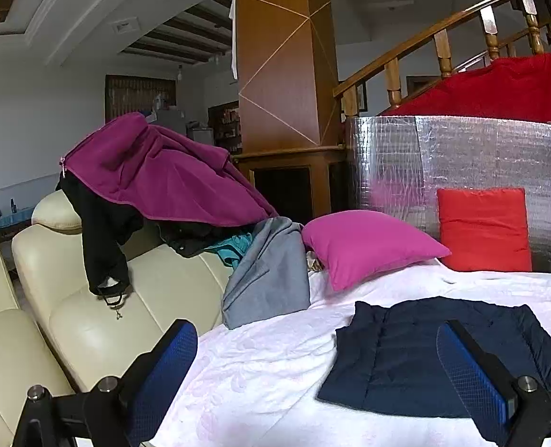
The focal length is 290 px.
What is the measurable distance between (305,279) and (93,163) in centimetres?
68.9

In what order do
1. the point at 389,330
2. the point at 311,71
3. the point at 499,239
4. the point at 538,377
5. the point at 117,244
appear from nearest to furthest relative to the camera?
the point at 538,377 < the point at 389,330 < the point at 117,244 < the point at 499,239 < the point at 311,71

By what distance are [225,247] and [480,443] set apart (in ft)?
2.66

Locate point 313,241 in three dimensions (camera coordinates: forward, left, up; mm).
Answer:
(911, -120, -55)

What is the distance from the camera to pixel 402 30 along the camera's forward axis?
11.279ft

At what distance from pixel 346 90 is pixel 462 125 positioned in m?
0.56

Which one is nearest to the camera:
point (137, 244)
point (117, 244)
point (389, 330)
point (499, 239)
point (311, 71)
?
point (389, 330)

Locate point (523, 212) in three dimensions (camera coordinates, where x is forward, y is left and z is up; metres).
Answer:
(0.884, -1.009, 0.062)

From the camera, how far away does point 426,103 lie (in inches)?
41.64

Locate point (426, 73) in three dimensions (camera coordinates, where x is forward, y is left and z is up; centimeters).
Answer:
(361.6, -222.0, 236.4)

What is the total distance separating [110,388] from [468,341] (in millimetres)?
120

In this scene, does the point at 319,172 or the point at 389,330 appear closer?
the point at 389,330

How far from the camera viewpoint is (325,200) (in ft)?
3.88

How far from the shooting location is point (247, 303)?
2.636 feet

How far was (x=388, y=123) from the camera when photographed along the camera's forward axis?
1.15 m

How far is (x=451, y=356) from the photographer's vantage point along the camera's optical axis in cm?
8.6

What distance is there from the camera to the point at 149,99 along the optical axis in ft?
14.00

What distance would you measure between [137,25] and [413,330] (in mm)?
3887

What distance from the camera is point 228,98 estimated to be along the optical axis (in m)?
4.80

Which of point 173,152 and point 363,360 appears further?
point 173,152

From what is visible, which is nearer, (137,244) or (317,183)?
(137,244)

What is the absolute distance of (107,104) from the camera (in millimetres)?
3594

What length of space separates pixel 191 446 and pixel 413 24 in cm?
500.9
